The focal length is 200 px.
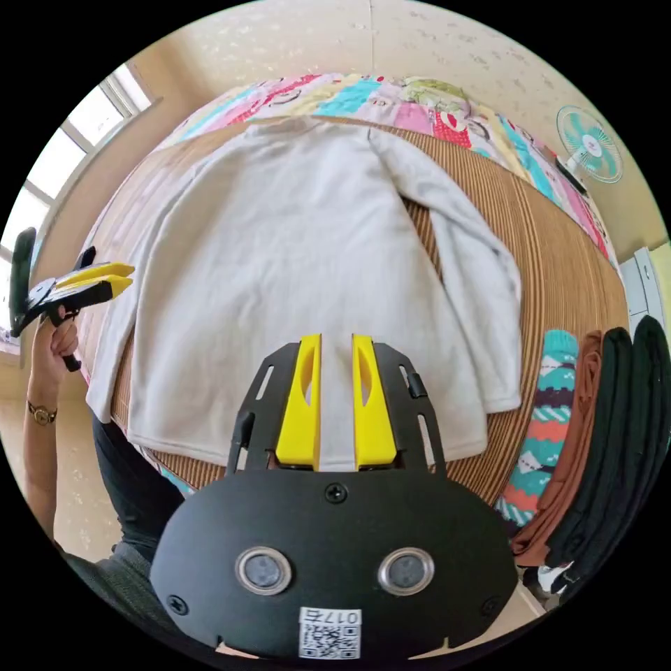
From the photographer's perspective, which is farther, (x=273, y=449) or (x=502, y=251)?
(x=502, y=251)

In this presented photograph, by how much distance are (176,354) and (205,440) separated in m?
0.108

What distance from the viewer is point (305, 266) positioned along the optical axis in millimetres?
200

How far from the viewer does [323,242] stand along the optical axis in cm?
20.3

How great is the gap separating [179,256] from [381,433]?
329 mm

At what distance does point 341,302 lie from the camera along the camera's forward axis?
0.612ft

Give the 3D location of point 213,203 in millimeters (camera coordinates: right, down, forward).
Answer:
(-195, -225, 230)

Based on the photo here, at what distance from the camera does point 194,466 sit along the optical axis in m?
0.174

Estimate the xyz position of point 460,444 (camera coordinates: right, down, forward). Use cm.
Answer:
(12.7, 10.2, 15.9)

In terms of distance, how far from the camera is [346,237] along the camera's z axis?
0.659ft

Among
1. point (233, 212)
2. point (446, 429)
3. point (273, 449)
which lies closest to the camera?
point (273, 449)

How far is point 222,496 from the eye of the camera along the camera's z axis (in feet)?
0.133

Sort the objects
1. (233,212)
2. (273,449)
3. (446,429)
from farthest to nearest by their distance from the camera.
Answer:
1. (233,212)
2. (446,429)
3. (273,449)

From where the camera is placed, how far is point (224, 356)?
191 millimetres

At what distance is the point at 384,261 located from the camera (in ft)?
0.611

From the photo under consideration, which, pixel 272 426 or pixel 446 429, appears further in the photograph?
pixel 446 429

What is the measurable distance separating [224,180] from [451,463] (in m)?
0.524

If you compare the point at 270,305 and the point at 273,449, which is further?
the point at 270,305

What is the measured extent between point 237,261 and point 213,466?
244 mm

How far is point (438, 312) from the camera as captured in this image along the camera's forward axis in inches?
7.13

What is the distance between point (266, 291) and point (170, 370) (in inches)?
6.25

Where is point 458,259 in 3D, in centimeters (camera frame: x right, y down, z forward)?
(14.8, -10.1, 19.6)

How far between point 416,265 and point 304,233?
133 millimetres
